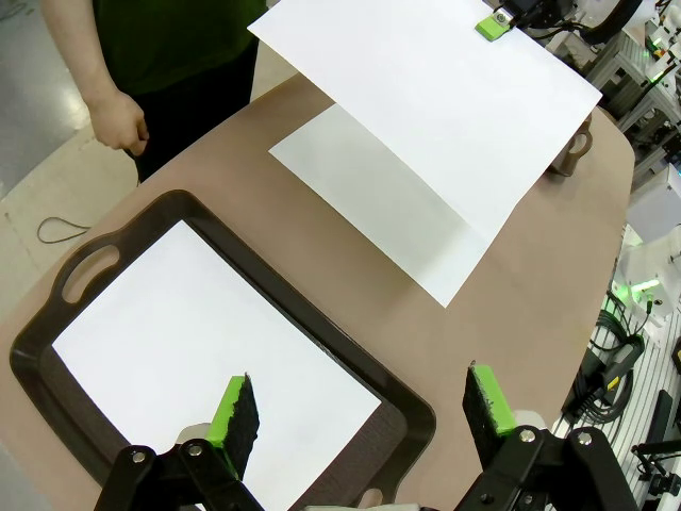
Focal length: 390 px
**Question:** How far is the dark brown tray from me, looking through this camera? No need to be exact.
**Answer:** The dark brown tray sits about 15 inches away.

